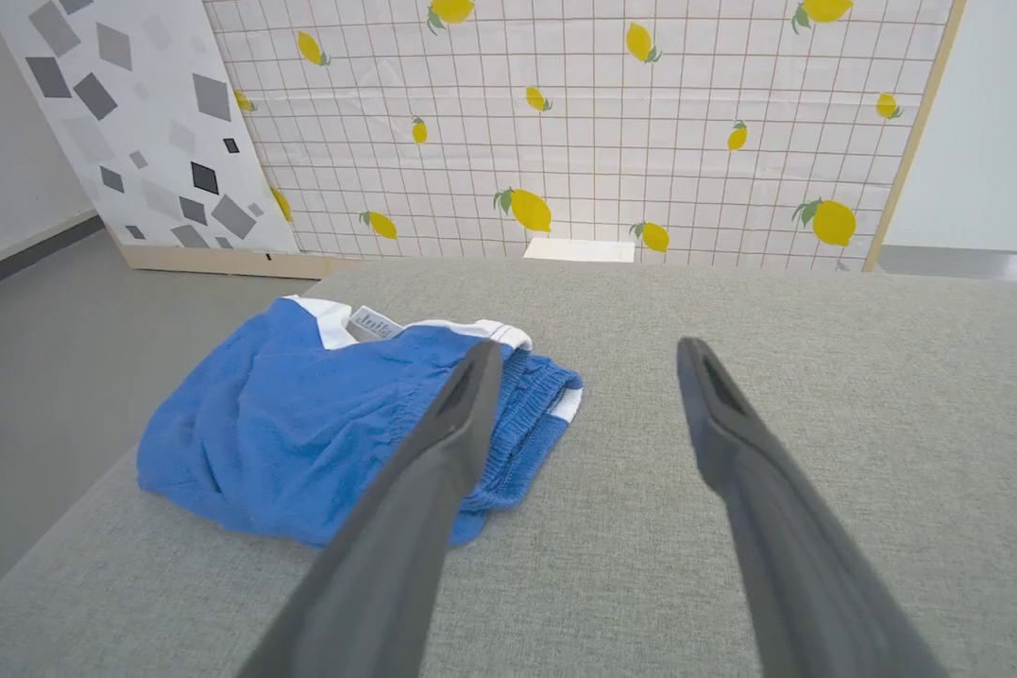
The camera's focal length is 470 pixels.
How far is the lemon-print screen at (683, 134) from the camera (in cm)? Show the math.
Real span ≈ 126.7 cm
Edges: (250, 134), (920, 134)
Span in pixels = 920 - 250 = 670 px
Distance from the camera = focal length * real span / span in pixels = 470 * 126.7 / 670 = 88.9 cm
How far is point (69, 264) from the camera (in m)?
1.339
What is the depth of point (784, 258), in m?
0.933
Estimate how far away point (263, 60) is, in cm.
85.4
